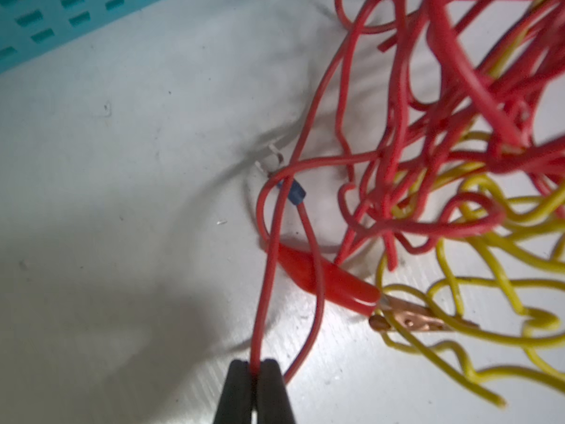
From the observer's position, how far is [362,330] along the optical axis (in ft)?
0.453

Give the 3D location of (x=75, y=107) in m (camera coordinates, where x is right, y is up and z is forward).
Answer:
(-0.069, 0.032, 0.097)

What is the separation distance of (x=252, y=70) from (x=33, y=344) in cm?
11.5

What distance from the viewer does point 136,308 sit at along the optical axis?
106mm

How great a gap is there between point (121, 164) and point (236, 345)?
7.4 centimetres

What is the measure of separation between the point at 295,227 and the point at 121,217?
6.4 cm

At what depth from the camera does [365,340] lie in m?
0.138

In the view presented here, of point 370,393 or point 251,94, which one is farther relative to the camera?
point 370,393

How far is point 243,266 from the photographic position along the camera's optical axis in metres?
0.119

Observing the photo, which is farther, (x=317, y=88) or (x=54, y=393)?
(x=317, y=88)

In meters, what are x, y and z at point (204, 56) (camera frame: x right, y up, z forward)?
(-0.029, 0.054, 0.112)

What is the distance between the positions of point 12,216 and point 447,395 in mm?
186

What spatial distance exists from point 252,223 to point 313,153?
36 mm

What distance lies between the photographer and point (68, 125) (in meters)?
0.097

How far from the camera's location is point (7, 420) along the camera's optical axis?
93 millimetres

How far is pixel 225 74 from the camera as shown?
0.114 meters

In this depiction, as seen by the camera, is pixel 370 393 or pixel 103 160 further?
pixel 370 393

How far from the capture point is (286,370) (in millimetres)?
126

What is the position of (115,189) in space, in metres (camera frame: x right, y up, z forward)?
(-0.057, 0.007, 0.102)

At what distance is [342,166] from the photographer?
133mm
